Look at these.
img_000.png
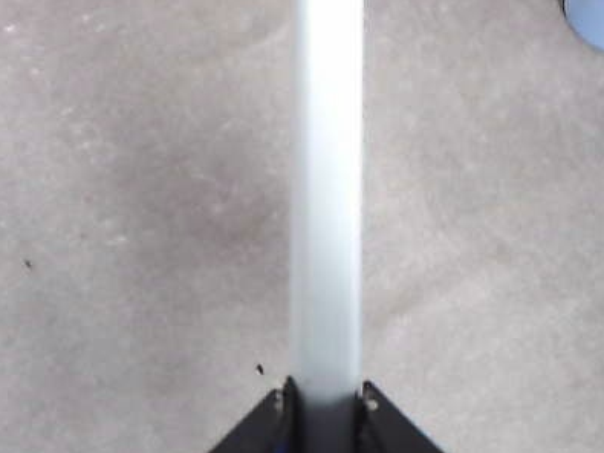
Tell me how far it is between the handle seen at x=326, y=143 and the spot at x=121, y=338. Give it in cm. 24.5 cm
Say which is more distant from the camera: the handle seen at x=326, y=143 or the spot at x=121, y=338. the spot at x=121, y=338
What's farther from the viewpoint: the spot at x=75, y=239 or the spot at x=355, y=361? the spot at x=75, y=239
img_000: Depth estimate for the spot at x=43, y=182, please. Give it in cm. 36.0 cm
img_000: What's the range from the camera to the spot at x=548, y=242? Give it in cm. 35.8 cm
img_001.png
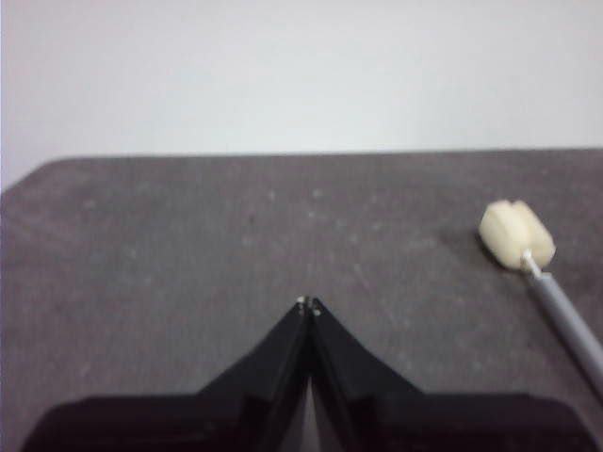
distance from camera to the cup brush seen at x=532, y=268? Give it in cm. 39.9 cm
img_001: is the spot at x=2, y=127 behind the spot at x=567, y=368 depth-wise yes
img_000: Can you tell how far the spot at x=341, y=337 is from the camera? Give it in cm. 11.6 cm
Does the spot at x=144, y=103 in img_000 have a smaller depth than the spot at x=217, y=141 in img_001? yes
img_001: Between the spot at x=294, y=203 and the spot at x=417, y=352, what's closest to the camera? the spot at x=417, y=352
